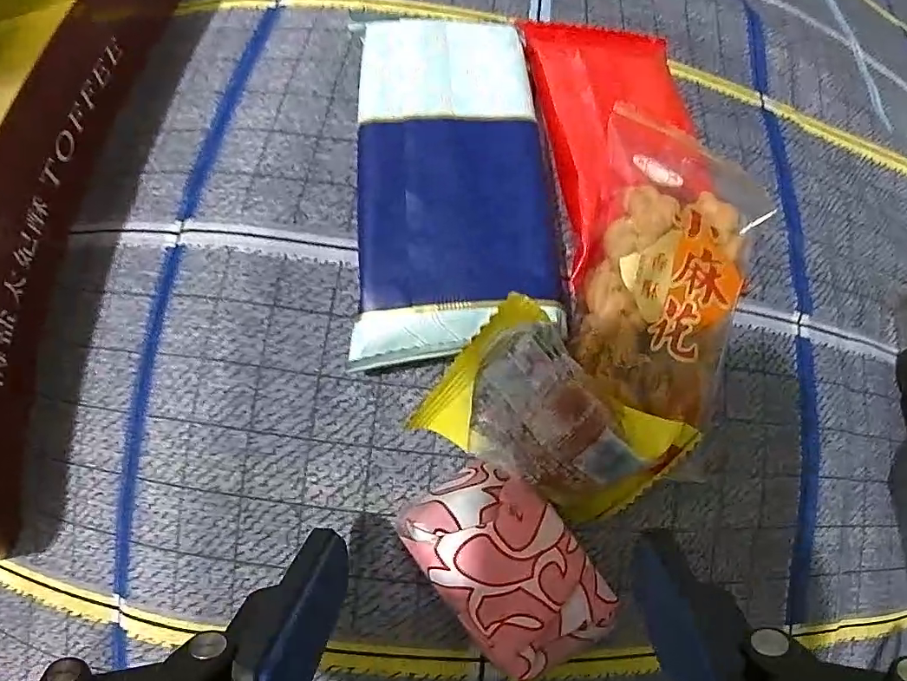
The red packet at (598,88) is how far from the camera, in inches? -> 6.1
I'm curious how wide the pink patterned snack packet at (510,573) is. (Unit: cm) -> 3.2
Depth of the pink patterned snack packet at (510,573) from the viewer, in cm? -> 11.2
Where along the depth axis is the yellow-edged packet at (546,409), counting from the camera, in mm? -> 109
